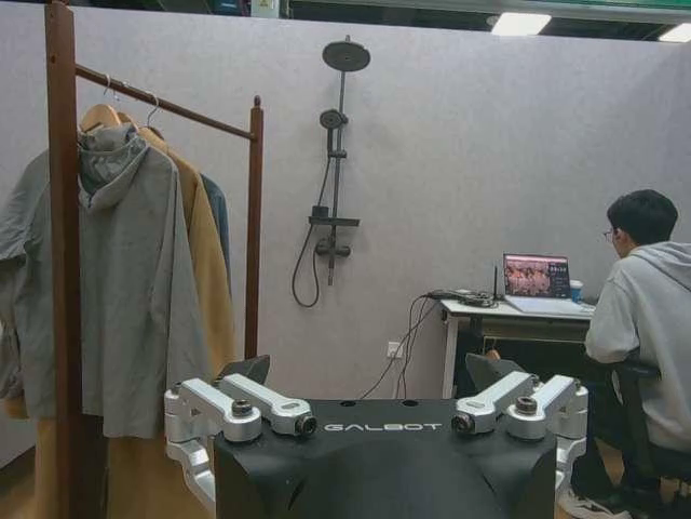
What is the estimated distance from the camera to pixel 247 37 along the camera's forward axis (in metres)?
2.31

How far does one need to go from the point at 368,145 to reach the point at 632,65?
150.5 cm

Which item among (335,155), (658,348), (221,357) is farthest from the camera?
(335,155)

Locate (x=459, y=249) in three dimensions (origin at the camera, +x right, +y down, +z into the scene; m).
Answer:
(0.643, -0.095, 2.430)

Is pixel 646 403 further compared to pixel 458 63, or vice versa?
pixel 458 63

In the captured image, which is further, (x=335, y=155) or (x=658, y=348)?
(x=335, y=155)

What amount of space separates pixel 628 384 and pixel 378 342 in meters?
1.33

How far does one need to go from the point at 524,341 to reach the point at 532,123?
1215 millimetres

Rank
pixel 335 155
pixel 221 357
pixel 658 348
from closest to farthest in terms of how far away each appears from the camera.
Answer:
pixel 221 357 → pixel 658 348 → pixel 335 155

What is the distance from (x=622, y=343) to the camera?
135.9 cm

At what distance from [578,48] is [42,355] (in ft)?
8.99

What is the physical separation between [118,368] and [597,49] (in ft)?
8.91

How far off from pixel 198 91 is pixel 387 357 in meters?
1.84

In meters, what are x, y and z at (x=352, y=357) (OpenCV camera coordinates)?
(0.035, 0.533, 2.498)

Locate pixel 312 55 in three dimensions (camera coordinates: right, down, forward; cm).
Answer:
(-18.5, -114.7, 232.0)

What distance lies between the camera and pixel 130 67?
2330 millimetres

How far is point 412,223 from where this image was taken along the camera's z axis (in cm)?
241.6

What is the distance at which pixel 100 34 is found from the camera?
2311 mm

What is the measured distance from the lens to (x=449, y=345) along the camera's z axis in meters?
2.24

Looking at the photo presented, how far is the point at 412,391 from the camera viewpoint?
245.6cm

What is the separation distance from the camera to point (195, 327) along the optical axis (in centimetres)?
91.8

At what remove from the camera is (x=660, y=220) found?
1.45 meters

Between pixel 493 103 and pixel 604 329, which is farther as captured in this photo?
pixel 493 103
